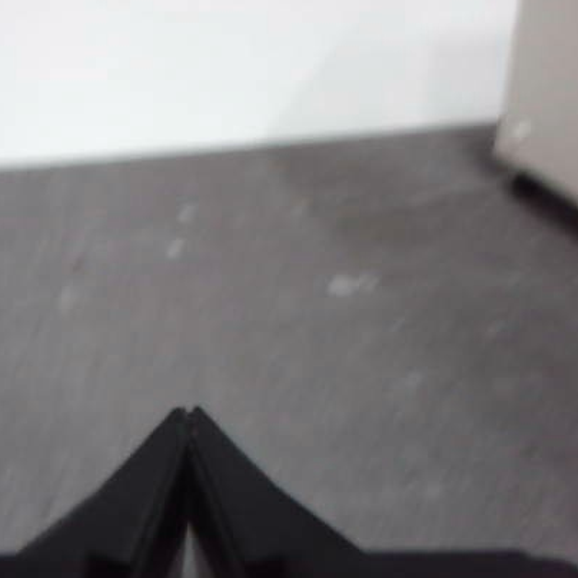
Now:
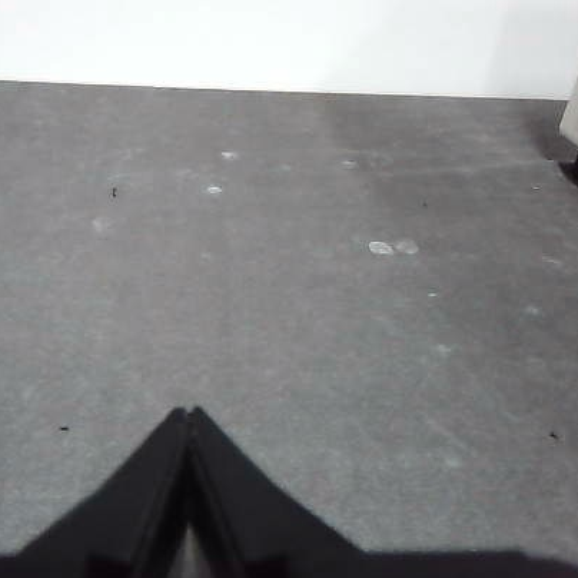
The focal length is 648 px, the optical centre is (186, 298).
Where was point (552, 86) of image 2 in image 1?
[481, 111]
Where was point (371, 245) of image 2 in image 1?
[333, 284]
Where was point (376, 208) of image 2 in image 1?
[333, 248]
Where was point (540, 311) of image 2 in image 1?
[501, 330]
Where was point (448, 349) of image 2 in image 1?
[418, 378]
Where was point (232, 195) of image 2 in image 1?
[194, 252]
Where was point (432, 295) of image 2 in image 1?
[396, 325]
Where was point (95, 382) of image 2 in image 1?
[76, 454]
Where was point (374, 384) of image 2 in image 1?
[350, 419]
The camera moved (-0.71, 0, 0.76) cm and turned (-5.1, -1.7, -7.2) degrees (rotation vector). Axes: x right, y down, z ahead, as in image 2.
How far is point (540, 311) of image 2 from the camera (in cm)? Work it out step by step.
Same point in image 1: (501, 330)
Lens distortion: small
Corrected for the turn = (501, 330) rotated by (5.1, 1.7, 7.2) degrees = (521, 313)
Disparity in x = 521 − 540 = -19 px
Pixels from centre = 521 − 186 = 335 px
Depth = (focal length × move right − pixels from centre × move ahead) ÷ disparity = (648 × (-0.71) − 335 × 0.76) ÷ (-19) = (-460.08 − 254.6) ÷ (-19) = -714.68 ÷ (-19) = 37.6 cm
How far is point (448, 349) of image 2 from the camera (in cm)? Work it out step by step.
Same point in image 1: (418, 378)
Lens distortion: small
Corrected for the turn = (418, 378) rotated by (5.1, 1.7, 7.2) degrees = (429, 350)
Disparity in x = 429 − 448 = -19 px
Pixels from centre = 429 − 186 = 243 px
Depth = (focal length × move right − pixels from centre × move ahead) ÷ disparity = (648 × (-0.71) − 243 × 0.76) ÷ (-19) = (-460.08 − 184.68) ÷ (-19) = -644.76 ÷ (-19) = 33.9 cm
